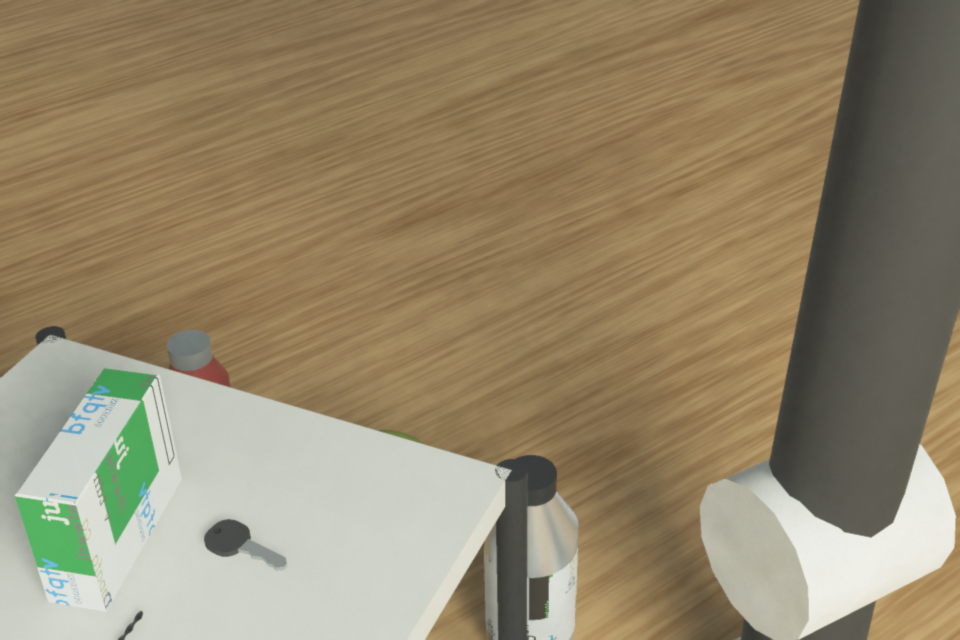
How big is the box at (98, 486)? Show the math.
Physical size ≈ 10.7 cm
Opposite edges: (43, 584), (160, 378)
Apparent size = sqrt((160 - 43)^2 + (584 - 378)^2) = 237 px
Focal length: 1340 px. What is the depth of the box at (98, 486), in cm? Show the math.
Depth = focal length * physical size / apparent size = 1340 * 10.7 / 237 = 60.5 cm
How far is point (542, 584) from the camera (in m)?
0.798
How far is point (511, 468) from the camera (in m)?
0.683
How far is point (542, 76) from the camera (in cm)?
149.9
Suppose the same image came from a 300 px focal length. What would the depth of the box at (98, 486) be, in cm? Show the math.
Depth = focal length * physical size / apparent size = 300 * 10.7 / 237 = 13.5 cm
